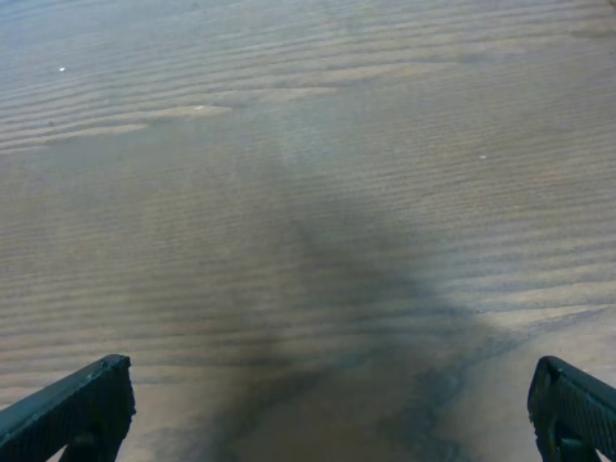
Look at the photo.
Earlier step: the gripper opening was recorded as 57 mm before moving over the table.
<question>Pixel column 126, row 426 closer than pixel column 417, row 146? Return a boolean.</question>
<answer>true</answer>
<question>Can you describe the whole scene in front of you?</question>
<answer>I'm looking down at a dark brown wooden surface with visible grain running across it, and no objects are resting on it. A soft shadow falls over the middle and lower part of the view. The black, ridged tips of my gripper show at the lower left and lower right edges.</answer>
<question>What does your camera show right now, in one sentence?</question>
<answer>My camera shows an empty, dark wood-grain surface with a shadow across it and two black gripper fingertips at the lower corners.</answer>
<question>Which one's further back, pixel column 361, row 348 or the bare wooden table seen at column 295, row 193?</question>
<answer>bare wooden table seen at column 295, row 193</answer>
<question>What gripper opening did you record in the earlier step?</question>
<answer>57 mm</answer>
